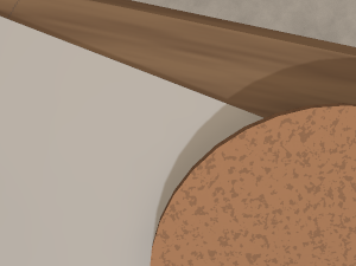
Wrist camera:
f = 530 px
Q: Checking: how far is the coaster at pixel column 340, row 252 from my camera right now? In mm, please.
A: 139 mm
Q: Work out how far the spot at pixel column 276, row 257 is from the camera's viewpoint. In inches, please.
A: 5.5 in
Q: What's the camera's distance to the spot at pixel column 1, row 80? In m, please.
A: 0.134 m
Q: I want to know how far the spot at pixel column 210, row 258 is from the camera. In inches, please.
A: 5.5 in
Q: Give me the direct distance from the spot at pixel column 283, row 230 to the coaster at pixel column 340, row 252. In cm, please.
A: 1.6 cm
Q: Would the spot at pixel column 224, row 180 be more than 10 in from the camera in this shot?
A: No
